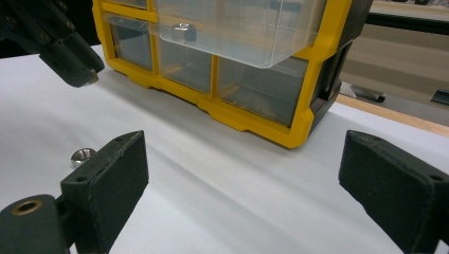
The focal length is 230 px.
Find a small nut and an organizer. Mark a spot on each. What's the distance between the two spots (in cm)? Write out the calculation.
Small nut: pixel (182, 30), depth ≈ 19.2 cm
Organizer: pixel (245, 56), depth ≈ 16.4 cm
Gap in the image plane ≈ 5.9 cm
Depth gap = 19.2 − 16.4 = 2.8 cm
Distance = √(gap in the image plane² + depth gap²) = √(5.9² + 2.8²) = 6.5 cm
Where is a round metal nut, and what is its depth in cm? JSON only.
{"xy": [79, 155], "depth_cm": 22.5}
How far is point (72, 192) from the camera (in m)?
0.061
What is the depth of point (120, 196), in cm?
7.6
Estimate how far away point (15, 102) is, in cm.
32.2
